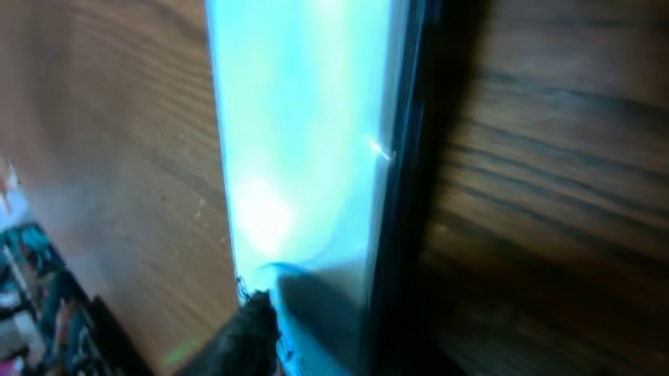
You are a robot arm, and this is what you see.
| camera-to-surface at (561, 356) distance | 69 mm |
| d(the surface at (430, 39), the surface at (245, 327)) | 67 mm |
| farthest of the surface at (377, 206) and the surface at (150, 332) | The surface at (150, 332) |
